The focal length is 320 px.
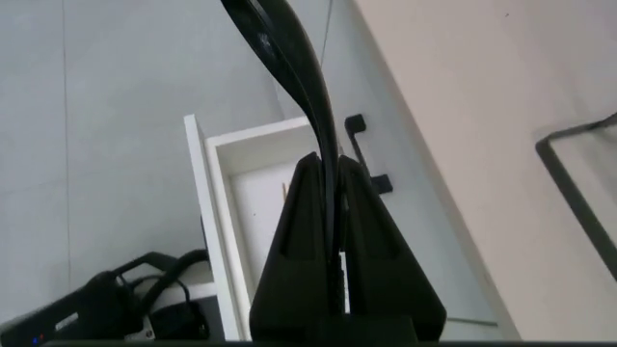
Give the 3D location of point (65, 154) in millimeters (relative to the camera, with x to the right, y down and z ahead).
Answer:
(-803, -67, 1048)

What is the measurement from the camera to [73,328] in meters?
0.60

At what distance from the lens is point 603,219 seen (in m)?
0.20

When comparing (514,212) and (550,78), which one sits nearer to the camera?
(514,212)

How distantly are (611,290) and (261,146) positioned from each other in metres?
0.48

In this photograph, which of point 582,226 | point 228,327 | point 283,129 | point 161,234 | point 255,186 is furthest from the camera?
point 161,234

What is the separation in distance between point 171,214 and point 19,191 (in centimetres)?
50.8

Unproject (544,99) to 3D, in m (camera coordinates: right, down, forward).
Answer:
(0.190, -0.060, 0.248)

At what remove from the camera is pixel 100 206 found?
984 mm

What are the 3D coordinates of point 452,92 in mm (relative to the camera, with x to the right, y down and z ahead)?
(115, -64, 244)

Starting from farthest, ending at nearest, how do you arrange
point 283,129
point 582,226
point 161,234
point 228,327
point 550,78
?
1. point 161,234
2. point 283,129
3. point 228,327
4. point 550,78
5. point 582,226

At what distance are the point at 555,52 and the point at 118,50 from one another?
4.456ft

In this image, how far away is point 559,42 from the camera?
0.897 feet

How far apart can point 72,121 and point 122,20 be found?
1.512ft

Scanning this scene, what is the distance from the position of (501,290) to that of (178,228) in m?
0.92

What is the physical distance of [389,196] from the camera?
1.144 ft

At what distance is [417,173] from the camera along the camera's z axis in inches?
10.71

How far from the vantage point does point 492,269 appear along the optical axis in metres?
0.20

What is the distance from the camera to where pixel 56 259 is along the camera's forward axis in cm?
93.3

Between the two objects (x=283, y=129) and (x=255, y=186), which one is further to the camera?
(x=255, y=186)

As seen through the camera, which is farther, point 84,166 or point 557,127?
point 84,166

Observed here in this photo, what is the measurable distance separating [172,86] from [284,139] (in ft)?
2.49

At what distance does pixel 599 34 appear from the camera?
0.922ft
